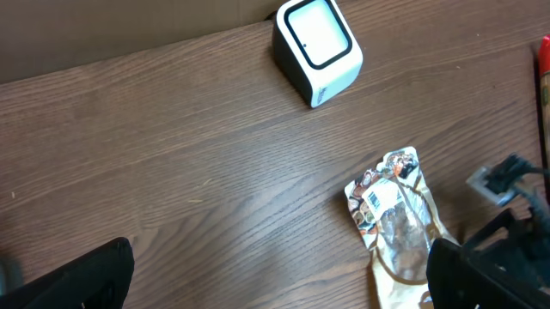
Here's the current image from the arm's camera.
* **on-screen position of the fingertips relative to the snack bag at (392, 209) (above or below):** below
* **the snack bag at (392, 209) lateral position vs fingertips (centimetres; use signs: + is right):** 15.6
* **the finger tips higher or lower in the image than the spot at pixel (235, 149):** lower
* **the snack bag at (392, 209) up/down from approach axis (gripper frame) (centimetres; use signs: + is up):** -15.8
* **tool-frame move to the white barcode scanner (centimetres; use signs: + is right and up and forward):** (5.3, 3.2, 30.2)
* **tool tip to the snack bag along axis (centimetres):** 23.5
